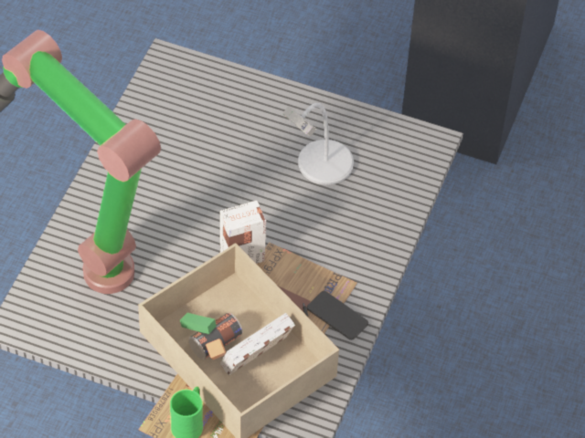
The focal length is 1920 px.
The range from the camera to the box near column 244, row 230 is four hundred seventy-five centimetres.
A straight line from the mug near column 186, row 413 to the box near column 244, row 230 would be forty-eight centimetres long.
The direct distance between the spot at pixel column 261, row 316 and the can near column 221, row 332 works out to fifteen centimetres.
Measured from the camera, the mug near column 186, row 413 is four hundred sixty centimetres away.
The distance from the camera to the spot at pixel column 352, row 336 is four hundred seventy-five centimetres.
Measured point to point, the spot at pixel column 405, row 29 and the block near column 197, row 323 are two hundred twelve centimetres apart.
